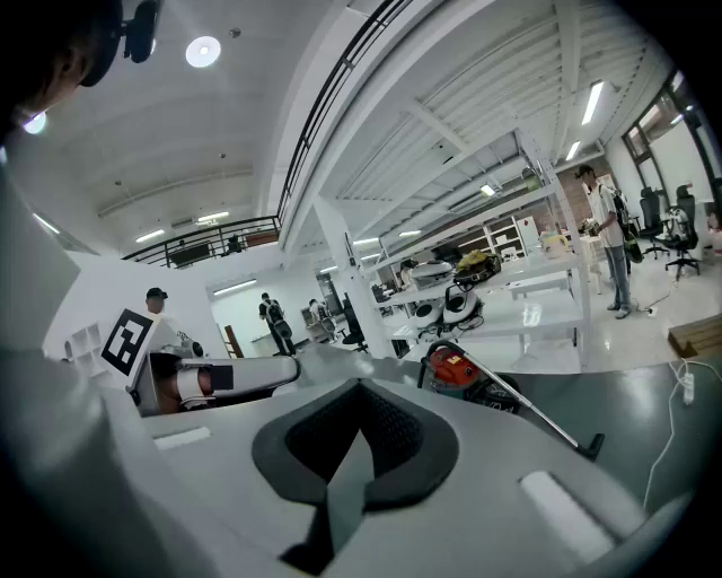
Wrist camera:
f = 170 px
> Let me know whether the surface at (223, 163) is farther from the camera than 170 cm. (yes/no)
Yes
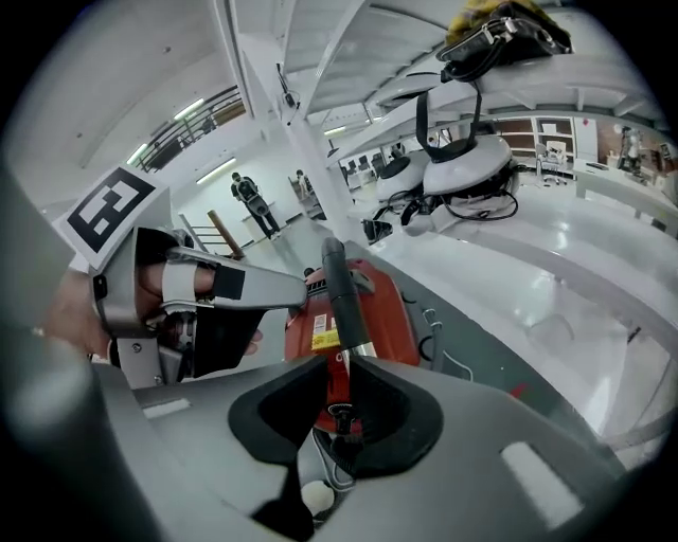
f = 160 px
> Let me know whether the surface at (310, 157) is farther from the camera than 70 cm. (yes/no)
Yes
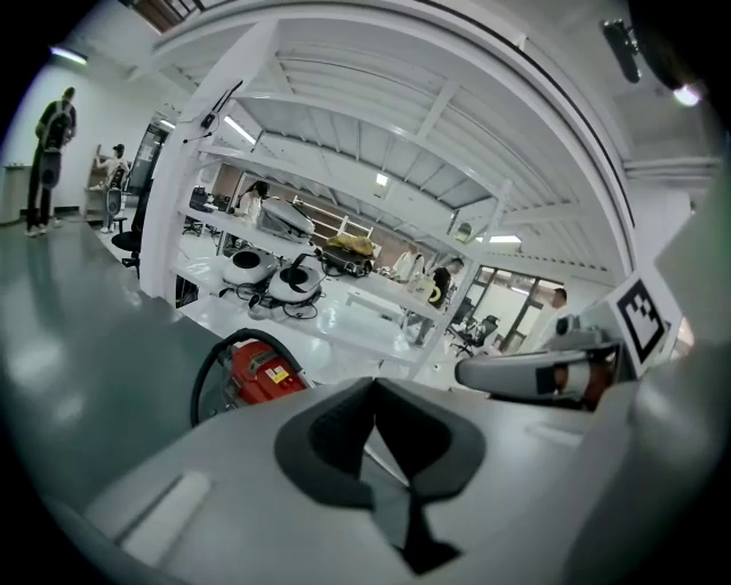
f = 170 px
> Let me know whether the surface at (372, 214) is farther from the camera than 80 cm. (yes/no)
Yes
